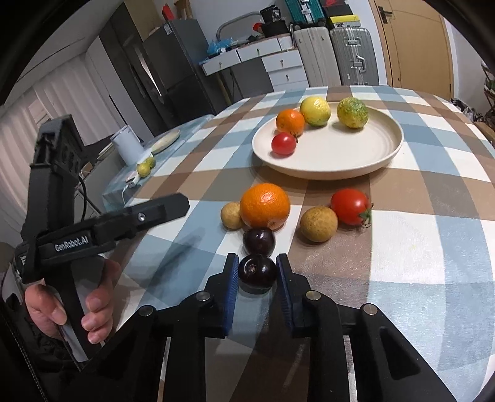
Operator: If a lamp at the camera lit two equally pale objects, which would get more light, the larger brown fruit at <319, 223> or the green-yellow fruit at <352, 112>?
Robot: the larger brown fruit
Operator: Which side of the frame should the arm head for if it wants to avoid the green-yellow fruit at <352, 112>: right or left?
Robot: left
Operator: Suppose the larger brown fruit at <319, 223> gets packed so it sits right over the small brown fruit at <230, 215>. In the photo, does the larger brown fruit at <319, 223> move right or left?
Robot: left
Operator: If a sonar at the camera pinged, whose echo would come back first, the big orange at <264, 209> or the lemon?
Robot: the big orange
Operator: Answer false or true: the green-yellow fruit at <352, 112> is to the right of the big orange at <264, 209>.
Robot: true
